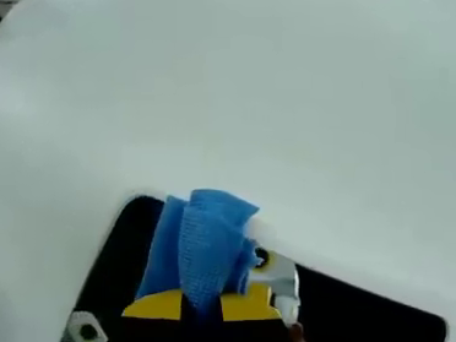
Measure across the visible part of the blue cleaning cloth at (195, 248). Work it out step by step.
Real size ≈ 4.8 cm
Opposite edges: (153, 236), (251, 265)
Apparent size = √((251 - 153)² + (265 - 236)²) = 102 px
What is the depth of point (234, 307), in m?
0.091
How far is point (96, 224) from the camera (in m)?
0.166
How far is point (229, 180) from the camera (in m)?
0.154
